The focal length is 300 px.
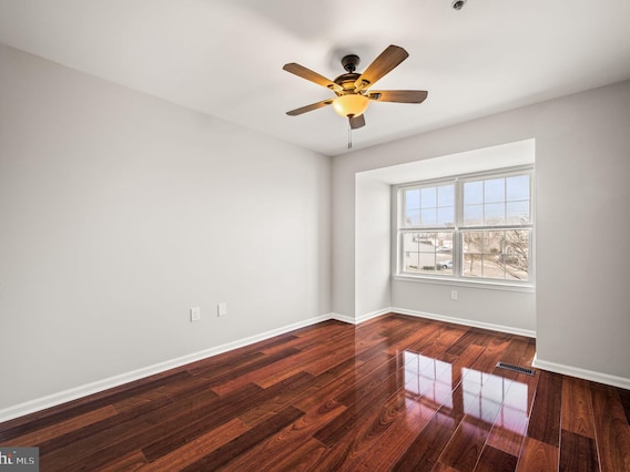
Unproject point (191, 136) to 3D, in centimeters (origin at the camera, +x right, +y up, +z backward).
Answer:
(-124, 99, -304)

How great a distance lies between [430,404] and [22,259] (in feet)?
10.1

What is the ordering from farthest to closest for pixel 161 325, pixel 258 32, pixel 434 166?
pixel 434 166 → pixel 161 325 → pixel 258 32

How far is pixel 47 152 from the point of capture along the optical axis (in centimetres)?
223

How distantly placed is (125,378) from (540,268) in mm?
3868

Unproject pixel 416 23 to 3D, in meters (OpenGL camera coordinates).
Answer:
(0.63, 1.31, -1.86)

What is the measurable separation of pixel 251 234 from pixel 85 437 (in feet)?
7.26

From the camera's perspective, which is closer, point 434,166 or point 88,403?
point 88,403

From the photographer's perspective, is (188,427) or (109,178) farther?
(109,178)

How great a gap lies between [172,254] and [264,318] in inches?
54.2

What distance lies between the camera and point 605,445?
178 centimetres

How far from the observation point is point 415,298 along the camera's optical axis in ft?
15.6

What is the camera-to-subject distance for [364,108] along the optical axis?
90.8 inches

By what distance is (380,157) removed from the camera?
4098 millimetres

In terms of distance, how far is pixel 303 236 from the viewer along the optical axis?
166 inches

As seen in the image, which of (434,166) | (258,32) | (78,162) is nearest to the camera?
(258,32)

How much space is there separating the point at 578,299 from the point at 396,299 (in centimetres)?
258

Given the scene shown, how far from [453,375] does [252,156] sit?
3.08 meters

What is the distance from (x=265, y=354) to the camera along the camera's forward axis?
10.5ft

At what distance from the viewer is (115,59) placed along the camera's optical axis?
7.36 feet

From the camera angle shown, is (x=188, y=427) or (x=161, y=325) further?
(x=161, y=325)

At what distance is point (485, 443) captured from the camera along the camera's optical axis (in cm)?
180

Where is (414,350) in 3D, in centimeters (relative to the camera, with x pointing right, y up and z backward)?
(108, -125, -327)
